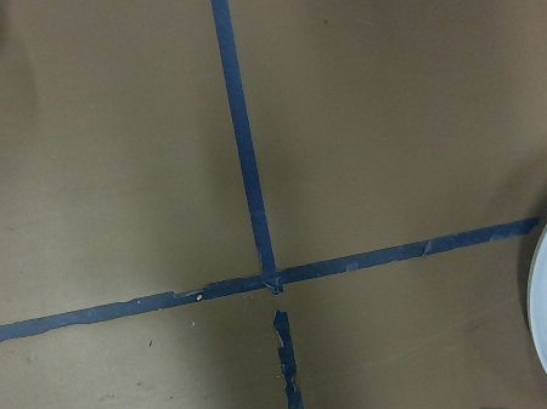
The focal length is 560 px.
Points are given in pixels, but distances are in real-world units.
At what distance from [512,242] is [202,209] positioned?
20.7 cm

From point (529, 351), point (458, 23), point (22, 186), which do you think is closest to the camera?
point (22, 186)

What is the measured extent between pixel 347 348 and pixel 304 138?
0.461 ft

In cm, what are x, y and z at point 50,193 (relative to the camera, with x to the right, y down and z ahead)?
(-13.3, -0.7, 33.2)

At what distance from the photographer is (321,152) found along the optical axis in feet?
1.159

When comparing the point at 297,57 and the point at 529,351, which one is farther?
the point at 529,351

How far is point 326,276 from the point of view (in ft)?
1.189

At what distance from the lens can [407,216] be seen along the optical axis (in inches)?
14.41

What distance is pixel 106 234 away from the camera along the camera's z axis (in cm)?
33.9

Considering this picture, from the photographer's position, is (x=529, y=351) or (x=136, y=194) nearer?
(x=136, y=194)

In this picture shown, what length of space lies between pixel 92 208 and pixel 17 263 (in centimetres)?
5.6

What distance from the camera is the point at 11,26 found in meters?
0.320

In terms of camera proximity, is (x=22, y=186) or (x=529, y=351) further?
(x=529, y=351)

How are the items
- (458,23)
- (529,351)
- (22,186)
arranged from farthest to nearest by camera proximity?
(529,351), (458,23), (22,186)

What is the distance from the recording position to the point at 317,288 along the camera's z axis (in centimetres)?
36.2

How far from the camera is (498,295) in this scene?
1.252ft

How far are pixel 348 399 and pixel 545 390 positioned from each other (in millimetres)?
142

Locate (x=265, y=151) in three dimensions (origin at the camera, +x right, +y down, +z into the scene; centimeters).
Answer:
(-0.5, -3.3, 34.8)

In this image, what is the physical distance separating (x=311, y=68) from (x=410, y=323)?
7.01 inches

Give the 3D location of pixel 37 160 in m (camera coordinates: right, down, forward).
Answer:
(-0.139, -0.026, 0.329)

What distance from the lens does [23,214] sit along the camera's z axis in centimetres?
33.1

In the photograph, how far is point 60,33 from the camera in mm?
323

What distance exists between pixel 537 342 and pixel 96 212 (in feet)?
0.944
